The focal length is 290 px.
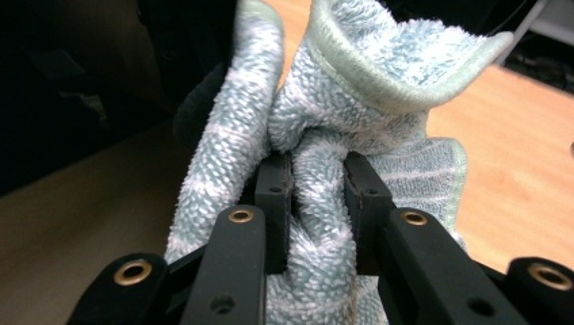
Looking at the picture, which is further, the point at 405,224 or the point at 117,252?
the point at 117,252

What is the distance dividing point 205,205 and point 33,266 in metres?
0.15

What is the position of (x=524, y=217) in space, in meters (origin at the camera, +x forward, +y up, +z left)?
(0.207, -0.038, -0.169)

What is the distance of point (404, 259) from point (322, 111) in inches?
1.85

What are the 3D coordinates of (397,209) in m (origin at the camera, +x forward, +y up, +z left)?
(0.075, -0.012, -0.029)

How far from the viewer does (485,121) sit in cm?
26.9

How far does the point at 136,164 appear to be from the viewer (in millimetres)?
214

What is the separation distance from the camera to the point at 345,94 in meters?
0.09

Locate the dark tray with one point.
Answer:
(81, 95)

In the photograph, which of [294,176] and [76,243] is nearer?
[294,176]

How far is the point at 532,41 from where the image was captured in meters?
1.45

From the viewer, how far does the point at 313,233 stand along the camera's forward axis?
0.274 feet

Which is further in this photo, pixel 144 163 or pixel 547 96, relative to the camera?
pixel 547 96

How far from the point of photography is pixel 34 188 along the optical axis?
0.647 ft

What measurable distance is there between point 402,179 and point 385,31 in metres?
0.06

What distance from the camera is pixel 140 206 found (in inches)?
7.59

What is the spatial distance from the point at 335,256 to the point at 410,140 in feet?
0.21

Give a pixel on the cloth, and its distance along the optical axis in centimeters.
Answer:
(352, 102), 8.7 centimeters

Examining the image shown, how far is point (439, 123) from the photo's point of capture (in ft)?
0.86
